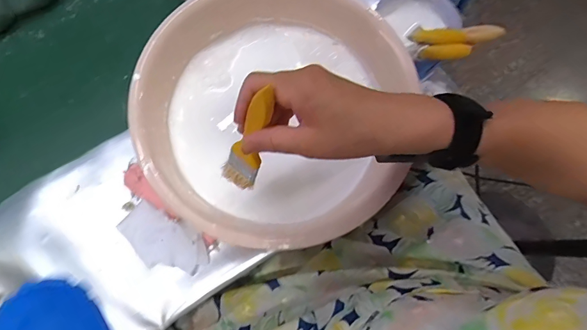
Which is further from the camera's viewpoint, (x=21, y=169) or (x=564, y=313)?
(x=21, y=169)

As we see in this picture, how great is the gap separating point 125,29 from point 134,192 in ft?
0.883

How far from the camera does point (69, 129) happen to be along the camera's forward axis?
1.875 feet

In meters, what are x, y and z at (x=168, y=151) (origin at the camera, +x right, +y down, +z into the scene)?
(-0.152, -0.017, 0.456)

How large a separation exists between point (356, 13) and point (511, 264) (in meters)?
0.358

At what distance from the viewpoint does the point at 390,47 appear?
1.452 ft

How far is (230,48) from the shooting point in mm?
493

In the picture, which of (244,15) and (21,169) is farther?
(21,169)

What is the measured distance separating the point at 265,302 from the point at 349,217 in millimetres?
216

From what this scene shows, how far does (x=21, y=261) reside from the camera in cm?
48.5

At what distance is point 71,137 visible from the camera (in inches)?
22.57

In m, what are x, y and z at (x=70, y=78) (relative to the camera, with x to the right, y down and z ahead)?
(-0.348, -0.135, 0.573)

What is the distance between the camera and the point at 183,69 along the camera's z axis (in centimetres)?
47.4

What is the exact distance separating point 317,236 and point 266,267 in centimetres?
21.5

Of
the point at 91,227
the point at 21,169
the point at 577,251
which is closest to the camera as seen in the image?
the point at 91,227

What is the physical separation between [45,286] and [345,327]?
346 millimetres

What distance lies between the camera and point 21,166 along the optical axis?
552 millimetres

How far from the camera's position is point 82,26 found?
591 millimetres

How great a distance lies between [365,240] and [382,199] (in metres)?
0.189

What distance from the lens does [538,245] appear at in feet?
3.306

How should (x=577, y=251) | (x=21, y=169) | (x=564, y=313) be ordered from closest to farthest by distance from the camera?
(x=564, y=313), (x=21, y=169), (x=577, y=251)

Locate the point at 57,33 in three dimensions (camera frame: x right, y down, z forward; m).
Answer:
(-0.383, -0.214, 0.590)

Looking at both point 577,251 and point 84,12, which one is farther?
point 577,251
